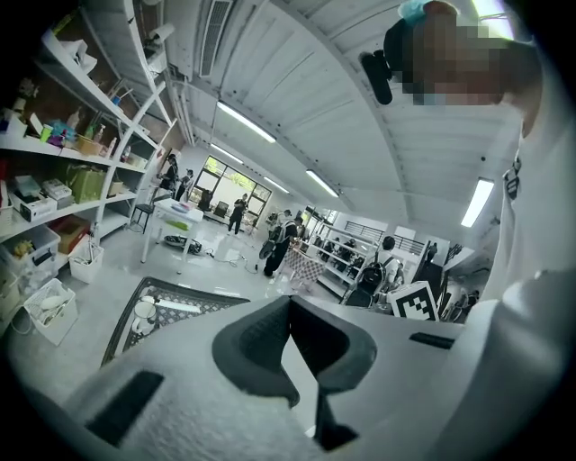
Roughly how much farther back than the spot at (364,129) is the spot at (189,158)? Use meters.
Around 2.53 metres.

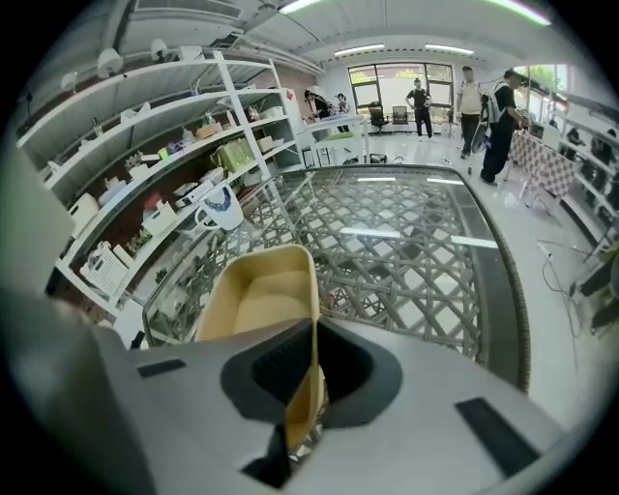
Roughly how much farther back than the spot at (384,320) is the spot at (207,296)? Use meters.
Around 0.08 metres.

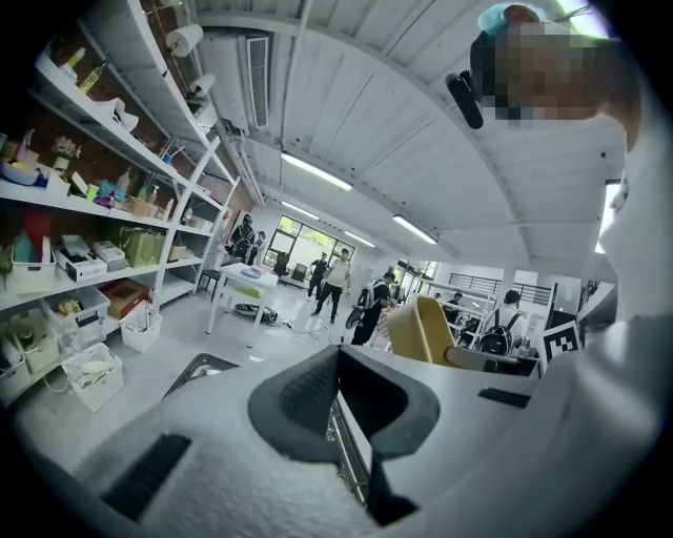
Roughly how much farther back than the spot at (216,242) is the spot at (363,224)? Use meters.
Around 2.35 metres.

